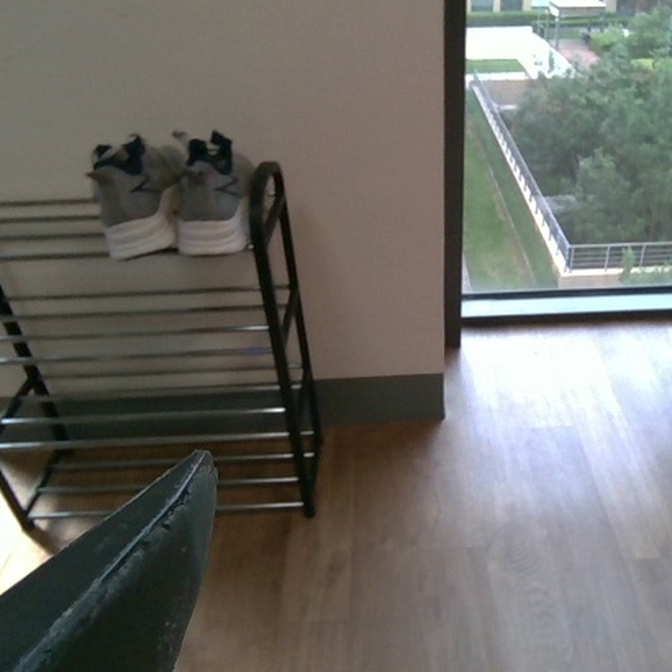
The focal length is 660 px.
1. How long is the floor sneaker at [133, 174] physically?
about 5.6 inches
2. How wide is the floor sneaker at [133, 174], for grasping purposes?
about 4.0 inches
